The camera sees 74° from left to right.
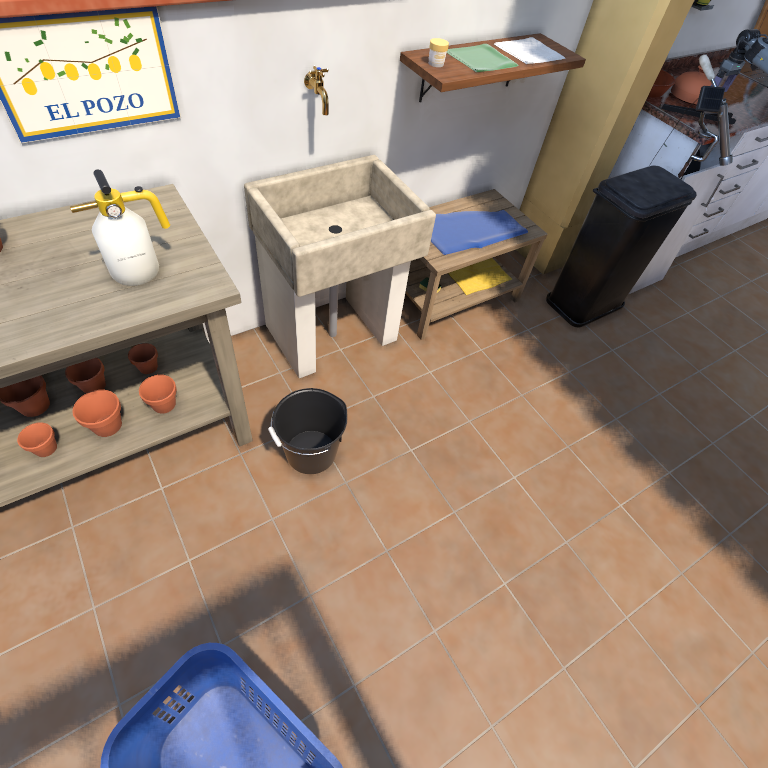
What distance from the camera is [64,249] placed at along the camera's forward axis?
1.479 m

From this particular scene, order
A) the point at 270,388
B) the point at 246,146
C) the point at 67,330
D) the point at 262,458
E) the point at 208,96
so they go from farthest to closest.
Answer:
the point at 270,388
the point at 262,458
the point at 246,146
the point at 208,96
the point at 67,330

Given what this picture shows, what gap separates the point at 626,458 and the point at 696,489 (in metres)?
0.307

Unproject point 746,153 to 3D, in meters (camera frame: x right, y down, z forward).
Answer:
(1.852, -1.178, 2.586)

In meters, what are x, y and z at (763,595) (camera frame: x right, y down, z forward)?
(1.450, 0.808, 1.934)

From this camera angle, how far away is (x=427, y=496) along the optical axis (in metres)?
2.045

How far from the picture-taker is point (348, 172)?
2065 millimetres

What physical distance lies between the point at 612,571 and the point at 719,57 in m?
2.904

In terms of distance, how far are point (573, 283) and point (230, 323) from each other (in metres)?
1.735

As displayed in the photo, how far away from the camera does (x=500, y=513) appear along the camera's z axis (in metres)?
2.032

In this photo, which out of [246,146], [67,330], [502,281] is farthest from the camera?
[502,281]

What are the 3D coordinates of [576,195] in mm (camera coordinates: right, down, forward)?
(983, -963, 2585)

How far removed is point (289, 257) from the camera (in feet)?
5.712

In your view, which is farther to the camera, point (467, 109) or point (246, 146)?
point (467, 109)

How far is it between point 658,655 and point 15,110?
8.595ft

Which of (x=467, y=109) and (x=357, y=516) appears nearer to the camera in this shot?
(x=357, y=516)

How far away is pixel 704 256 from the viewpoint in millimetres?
3248

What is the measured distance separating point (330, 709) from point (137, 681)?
605 mm

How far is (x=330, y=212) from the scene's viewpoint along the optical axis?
6.893ft

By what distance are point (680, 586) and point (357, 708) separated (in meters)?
1.280

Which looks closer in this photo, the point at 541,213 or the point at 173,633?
the point at 173,633

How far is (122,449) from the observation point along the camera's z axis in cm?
176.7

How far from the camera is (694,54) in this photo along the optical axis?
273.1 cm
